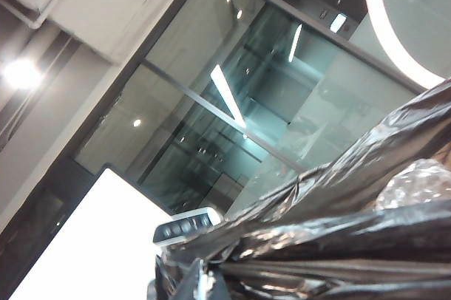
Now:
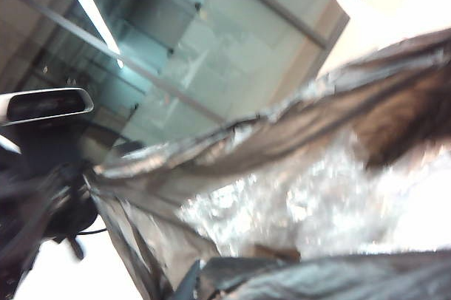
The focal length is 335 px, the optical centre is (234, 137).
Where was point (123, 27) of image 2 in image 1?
[249, 104]
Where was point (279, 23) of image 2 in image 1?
[407, 95]
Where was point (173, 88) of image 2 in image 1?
[290, 159]
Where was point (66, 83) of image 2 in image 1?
[198, 151]
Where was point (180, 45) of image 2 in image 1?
[299, 118]
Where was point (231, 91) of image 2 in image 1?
hidden
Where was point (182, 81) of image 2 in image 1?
[300, 153]
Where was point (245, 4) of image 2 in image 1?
[367, 79]
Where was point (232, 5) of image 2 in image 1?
[354, 80]
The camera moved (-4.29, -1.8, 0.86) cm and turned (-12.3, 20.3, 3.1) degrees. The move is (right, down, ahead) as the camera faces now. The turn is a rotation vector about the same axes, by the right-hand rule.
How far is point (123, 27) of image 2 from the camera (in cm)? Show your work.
In image 1: (249, 104)
Lens distortion: small
With the camera's turn undone = (249, 104) rotated by (12.3, -20.3, -3.1) degrees = (120, 27)
Parallax in x = 120 - 123 = -3 px, too small to triangulate
Estimated depth ≈ 287.1 cm
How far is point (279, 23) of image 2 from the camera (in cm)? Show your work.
In image 1: (407, 95)
Lens distortion: small
With the camera's turn undone = (407, 95) rotated by (12.3, -20.3, -3.1) degrees = (276, 21)
Parallax in x = 276 - 279 = -3 px, too small to triangulate
Estimated depth ≈ 289.3 cm
